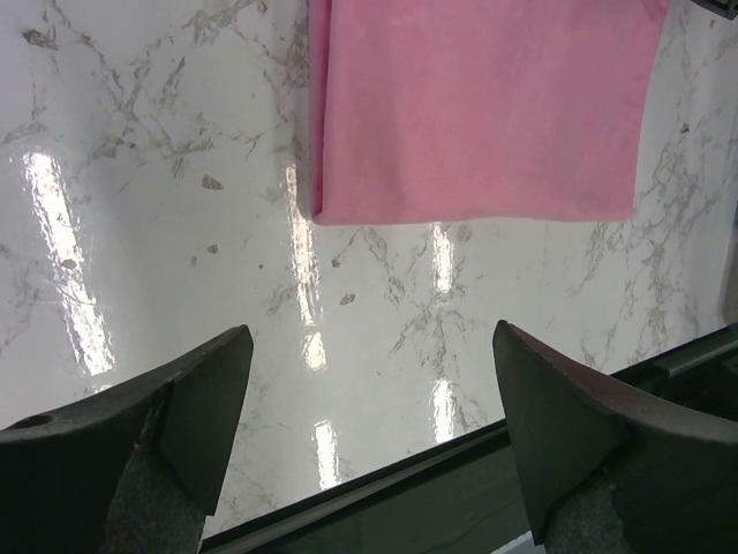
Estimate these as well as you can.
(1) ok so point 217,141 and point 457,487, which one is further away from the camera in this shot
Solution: point 457,487
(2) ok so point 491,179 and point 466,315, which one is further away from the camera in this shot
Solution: point 466,315
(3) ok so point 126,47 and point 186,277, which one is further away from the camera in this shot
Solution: point 186,277
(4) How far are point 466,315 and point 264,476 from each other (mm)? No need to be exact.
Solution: about 175 mm
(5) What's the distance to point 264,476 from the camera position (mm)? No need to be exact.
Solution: about 289 mm
